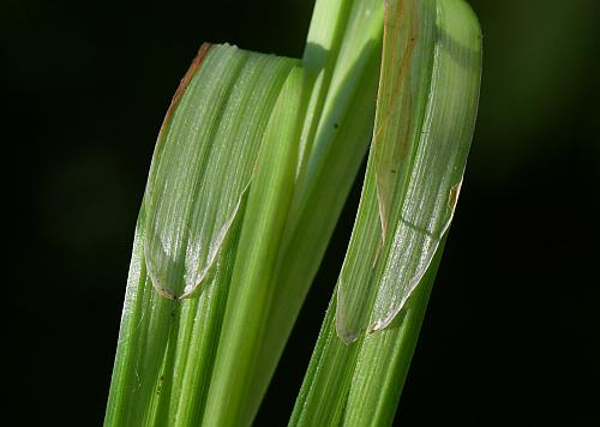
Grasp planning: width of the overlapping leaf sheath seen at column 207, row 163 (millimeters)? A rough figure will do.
6
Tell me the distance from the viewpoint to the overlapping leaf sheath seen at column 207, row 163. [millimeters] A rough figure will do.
79
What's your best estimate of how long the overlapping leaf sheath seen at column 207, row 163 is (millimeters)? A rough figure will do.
15
